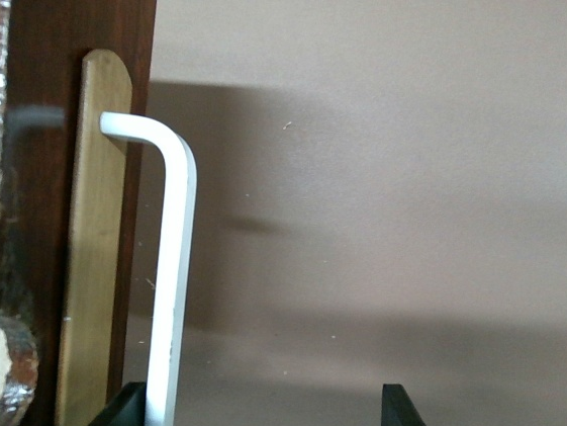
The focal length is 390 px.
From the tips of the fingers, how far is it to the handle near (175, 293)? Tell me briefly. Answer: My estimate: 6.4 centimeters.
